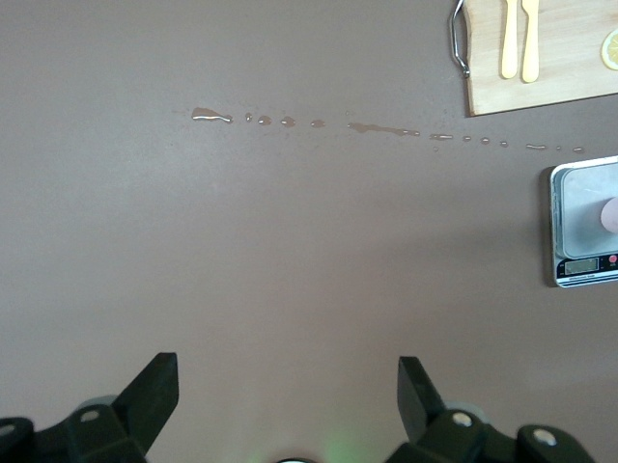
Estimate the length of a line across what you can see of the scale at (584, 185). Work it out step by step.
Real span: about 20.4 cm
Opposite edges: (584, 161), (584, 285)
Span in pixels = 285 - 161 = 124 px
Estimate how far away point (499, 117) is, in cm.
58.3
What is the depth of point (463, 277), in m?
0.633
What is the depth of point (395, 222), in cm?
61.5
